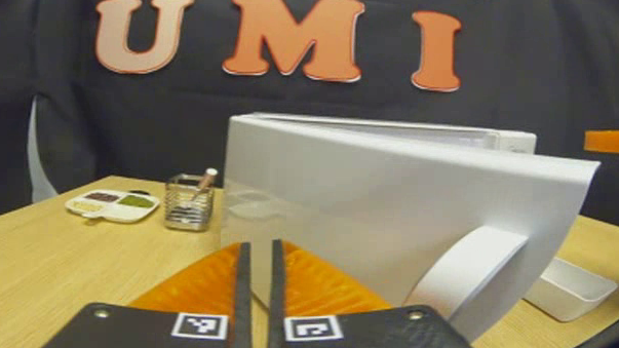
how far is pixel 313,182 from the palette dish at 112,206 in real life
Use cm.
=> ~47.9cm
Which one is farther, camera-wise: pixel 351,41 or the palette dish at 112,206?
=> I'd go with pixel 351,41.
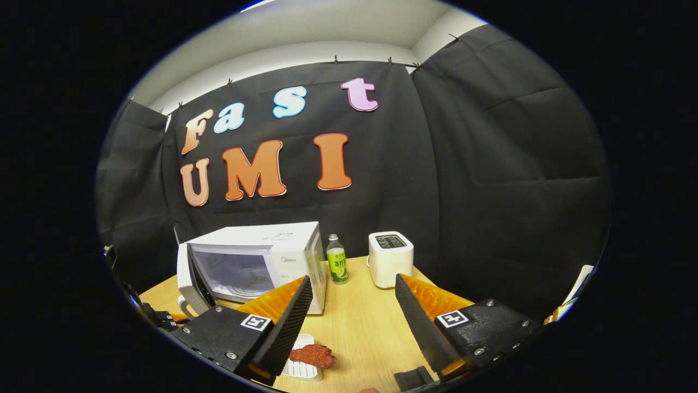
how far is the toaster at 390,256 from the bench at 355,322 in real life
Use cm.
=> ~23.9cm
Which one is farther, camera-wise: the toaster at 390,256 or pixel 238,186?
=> I'd go with pixel 238,186.
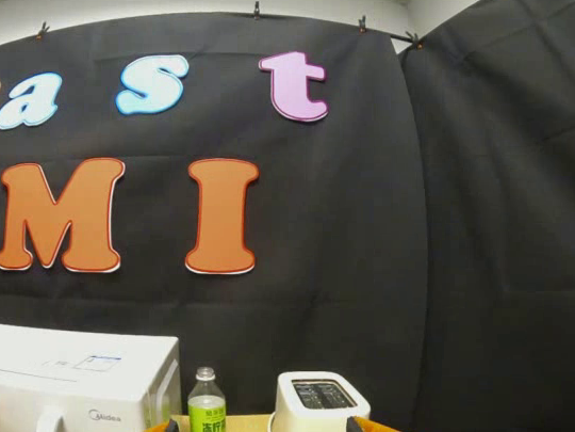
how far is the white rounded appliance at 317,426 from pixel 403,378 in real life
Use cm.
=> ~53.4cm
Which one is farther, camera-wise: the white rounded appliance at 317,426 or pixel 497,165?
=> I'd go with pixel 497,165.
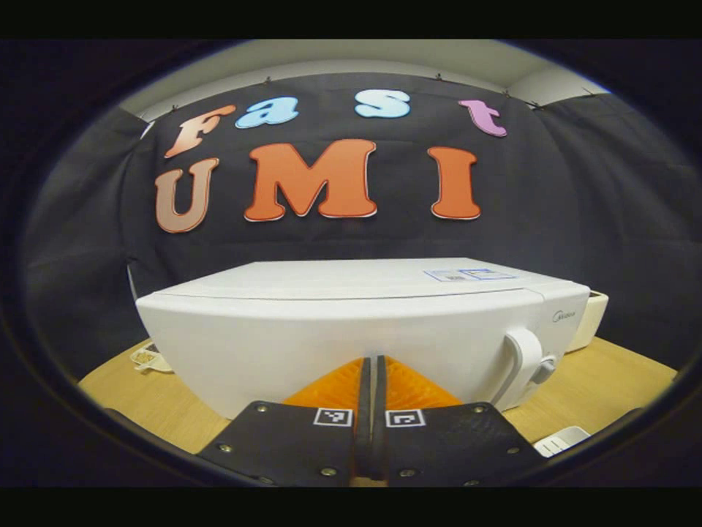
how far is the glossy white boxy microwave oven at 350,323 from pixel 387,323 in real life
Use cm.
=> ~2.3cm
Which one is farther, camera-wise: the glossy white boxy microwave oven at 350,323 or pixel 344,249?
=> I'd go with pixel 344,249.
